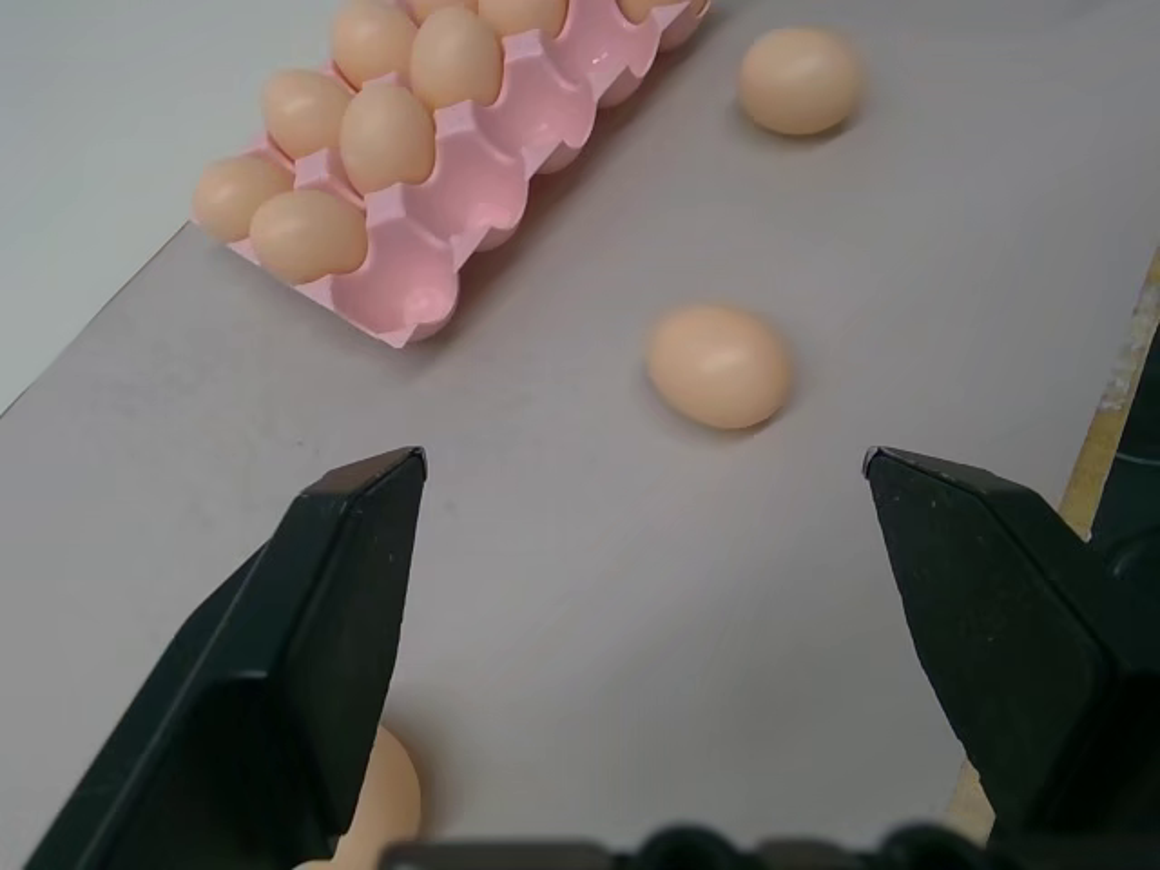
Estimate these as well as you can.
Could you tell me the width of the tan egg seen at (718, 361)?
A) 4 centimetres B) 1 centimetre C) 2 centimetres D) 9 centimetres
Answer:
A
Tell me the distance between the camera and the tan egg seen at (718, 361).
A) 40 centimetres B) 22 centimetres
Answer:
B
